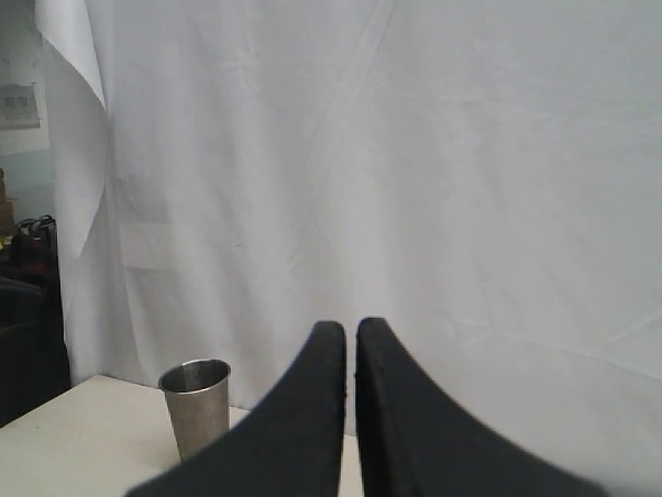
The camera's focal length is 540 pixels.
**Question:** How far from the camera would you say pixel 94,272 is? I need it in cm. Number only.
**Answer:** 94.6

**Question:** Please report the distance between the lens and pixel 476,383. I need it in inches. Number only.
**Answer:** 26.8

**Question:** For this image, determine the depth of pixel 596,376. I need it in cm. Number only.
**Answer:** 62.3

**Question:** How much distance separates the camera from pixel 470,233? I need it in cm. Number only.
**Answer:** 64.6

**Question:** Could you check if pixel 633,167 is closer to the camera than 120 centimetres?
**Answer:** yes

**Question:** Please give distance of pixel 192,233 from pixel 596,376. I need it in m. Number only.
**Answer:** 0.564

